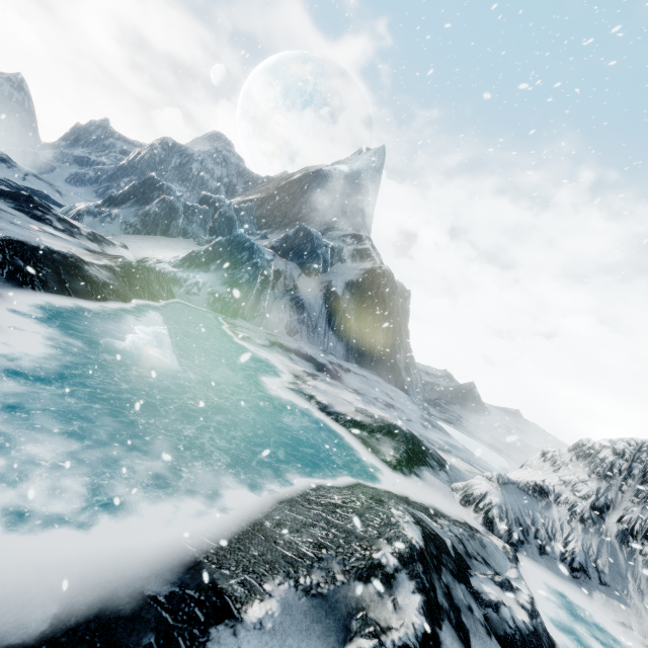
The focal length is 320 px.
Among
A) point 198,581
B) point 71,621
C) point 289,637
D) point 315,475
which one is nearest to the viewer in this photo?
point 71,621

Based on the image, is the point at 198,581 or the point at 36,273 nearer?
the point at 198,581

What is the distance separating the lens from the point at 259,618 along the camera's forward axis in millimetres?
3113

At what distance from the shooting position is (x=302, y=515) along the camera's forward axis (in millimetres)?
4945

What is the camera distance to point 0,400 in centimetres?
491

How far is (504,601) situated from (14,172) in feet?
193

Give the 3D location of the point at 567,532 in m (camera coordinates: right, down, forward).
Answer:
(6.92, 5.91, 9.20)

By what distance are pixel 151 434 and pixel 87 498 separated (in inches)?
74.7

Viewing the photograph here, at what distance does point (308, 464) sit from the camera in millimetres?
7785

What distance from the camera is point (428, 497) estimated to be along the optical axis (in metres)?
8.88

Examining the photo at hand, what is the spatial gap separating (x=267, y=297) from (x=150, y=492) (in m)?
21.6

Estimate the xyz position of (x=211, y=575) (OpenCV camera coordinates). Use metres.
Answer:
(-1.20, 2.67, 3.44)

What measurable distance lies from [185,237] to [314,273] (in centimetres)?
1383

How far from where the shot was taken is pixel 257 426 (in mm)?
8430

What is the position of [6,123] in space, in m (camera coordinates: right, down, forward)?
(-74.64, -47.26, 76.19)

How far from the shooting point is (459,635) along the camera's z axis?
3.94 metres

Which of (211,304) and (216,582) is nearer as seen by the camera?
(216,582)

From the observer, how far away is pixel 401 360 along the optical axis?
104 ft

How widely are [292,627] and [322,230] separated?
42.6m

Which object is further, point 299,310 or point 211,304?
point 299,310

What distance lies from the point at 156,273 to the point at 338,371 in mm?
11808

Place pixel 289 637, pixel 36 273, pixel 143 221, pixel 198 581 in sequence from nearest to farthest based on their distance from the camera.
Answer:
pixel 289 637 → pixel 198 581 → pixel 36 273 → pixel 143 221

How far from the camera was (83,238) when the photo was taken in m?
19.9
